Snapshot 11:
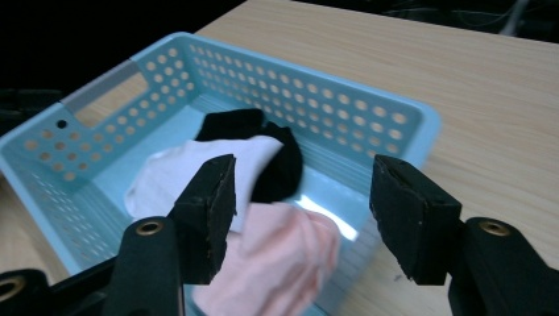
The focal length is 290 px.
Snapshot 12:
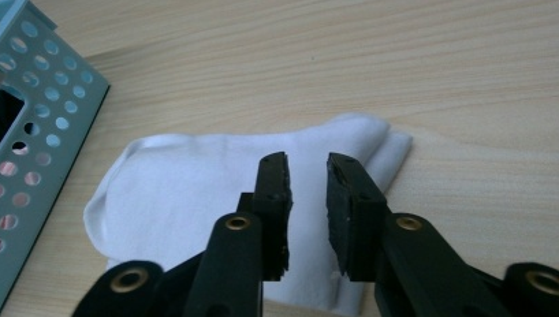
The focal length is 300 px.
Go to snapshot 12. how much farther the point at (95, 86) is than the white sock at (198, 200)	8.9 centimetres
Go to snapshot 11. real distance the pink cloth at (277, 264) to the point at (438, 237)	14.6 centimetres
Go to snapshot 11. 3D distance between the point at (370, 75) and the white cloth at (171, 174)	25.5 centimetres
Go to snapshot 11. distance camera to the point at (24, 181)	21.5 centimetres
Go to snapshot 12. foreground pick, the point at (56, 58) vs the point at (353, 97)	The point at (353, 97)
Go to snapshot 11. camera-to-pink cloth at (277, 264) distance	19.9 centimetres
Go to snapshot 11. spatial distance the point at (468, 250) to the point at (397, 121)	15.5 centimetres
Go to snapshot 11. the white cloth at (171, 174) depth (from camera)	25.4 centimetres
